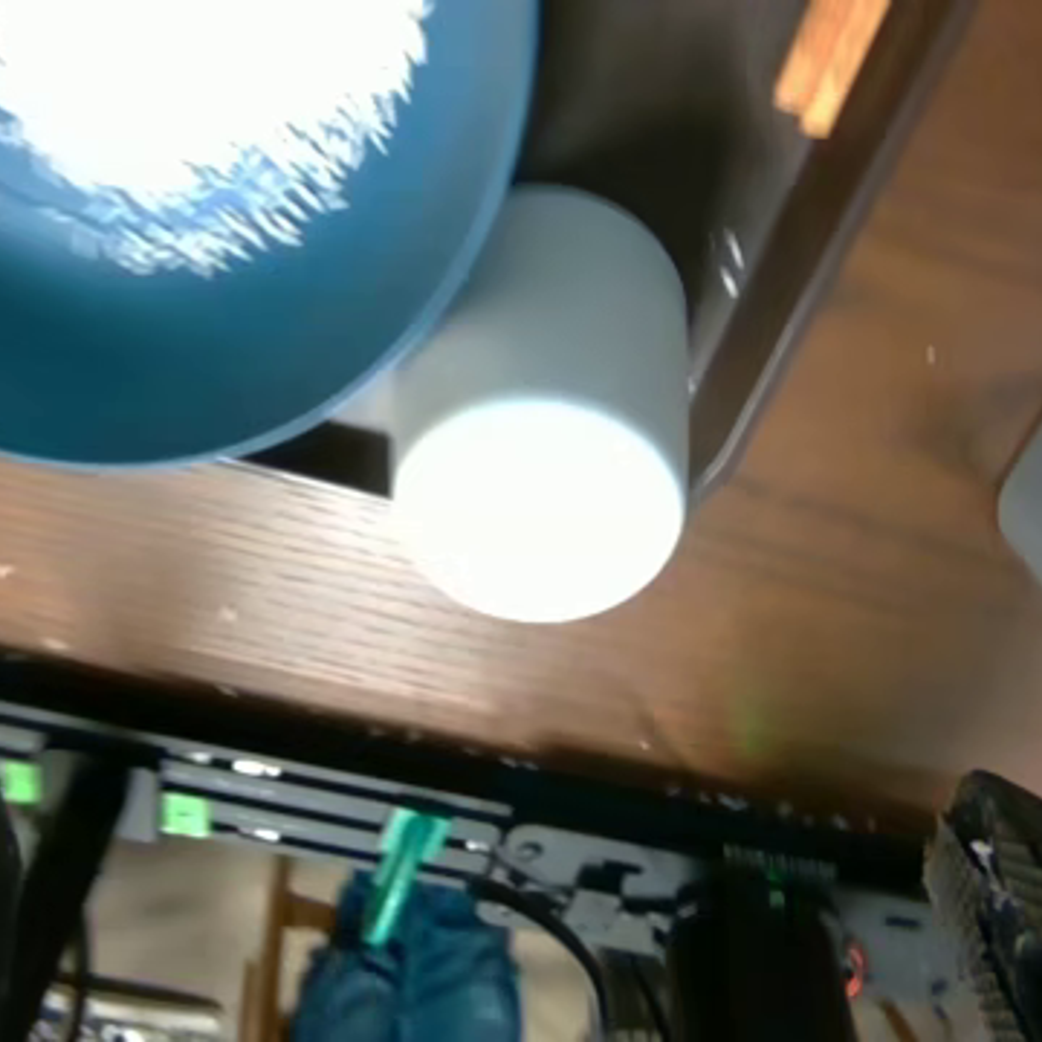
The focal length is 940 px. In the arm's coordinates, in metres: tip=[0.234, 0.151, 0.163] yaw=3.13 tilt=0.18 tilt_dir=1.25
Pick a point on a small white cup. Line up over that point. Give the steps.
Small white cup: at (542, 389)
Going straight down, the gripper lands at: (491, 424)
Gap right in the image ≈ 0.009 m
Gap up in the image ≈ 0.006 m
Image right, in the arm's axes = (cos(yaw), sin(yaw)) = (cos(3.13), sin(3.13)) = (-1.000, 0.012)
Image up, in the arm's axes = (-sin(yaw), cos(yaw)) = (-0.012, -1.000)
Move = gap right × image right + gap up × image up = 0.009 × (-1.000, 0.012) + 0.006 × (-0.012, -1.000) = (-0.009, -0.006) m
New position = tip + move = (0.234, 0.151) + (-0.009, -0.006) = (0.225, 0.145) m
Distance to move = √((-0.009)² + (-0.006)²) = 0.011 m
Already lined up (within 0.02 m)? 0.011 < 0.02, so yes
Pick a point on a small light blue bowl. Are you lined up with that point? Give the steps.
Small light blue bowl: at (79, 363)
Going straight down, the gripper lands at: (491, 424)
Gap right in the image ≈ -0.105 m
Gap up in the image ≈ -0.018 m (as if seen from straight overhead; perspective puts the point's pixel above the landing spot)
Image right, in the arm's axes = (cos(yaw), sin(yaw)) = (cos(3.13), sin(3.13)) = (-1.000, 0.012)
Image up, in the arm's axes = (-sin(yaw), cos(yaw)) = (-0.012, -1.000)
Move = gap right × image right + gap up × image up = -0.105 × (-1.000, 0.012) + (-0.018) × (-0.012, -1.000) = (0.105, 0.017) m
New position = tip + move = (0.234, 0.151) + (0.105, 0.017) = (0.339, 0.168) m
Distance to move = √(0.105² + 0.017²) = 0.106 m
Lined up (within 0.02 m)? 0.106 ≥ 0.02, so no
